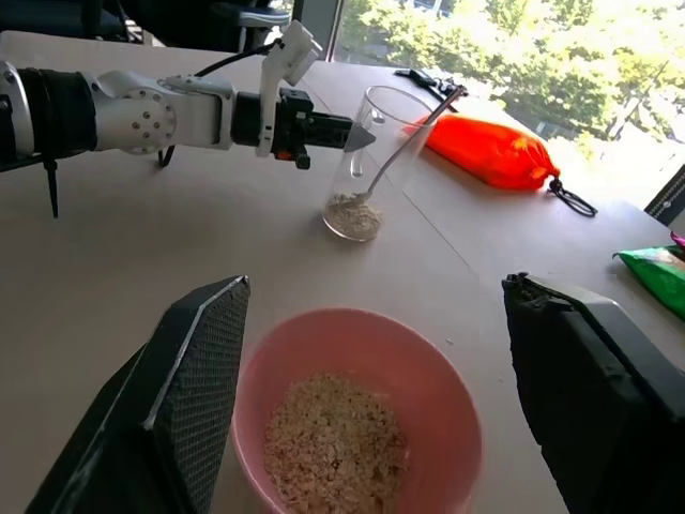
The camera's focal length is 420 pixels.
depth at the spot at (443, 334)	0.349 m
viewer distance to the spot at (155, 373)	0.062 m
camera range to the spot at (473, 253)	0.454 m
